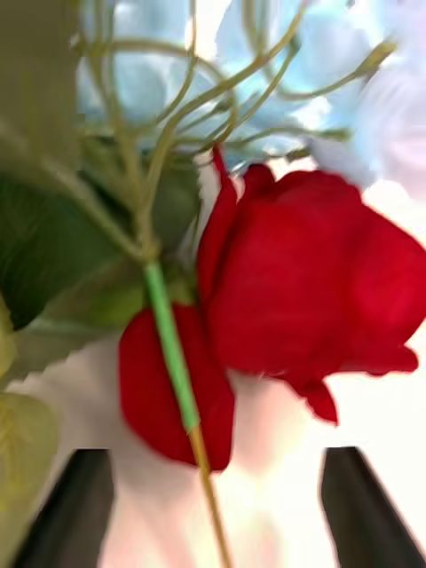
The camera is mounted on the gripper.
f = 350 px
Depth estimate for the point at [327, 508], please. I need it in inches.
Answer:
4.1 in.
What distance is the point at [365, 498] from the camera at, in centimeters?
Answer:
8.8 cm.
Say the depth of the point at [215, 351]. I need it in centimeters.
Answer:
10.1 cm.
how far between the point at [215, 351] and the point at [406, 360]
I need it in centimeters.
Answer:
5.5 cm.
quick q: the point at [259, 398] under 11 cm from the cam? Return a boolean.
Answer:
False
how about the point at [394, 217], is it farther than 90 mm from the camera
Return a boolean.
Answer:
True
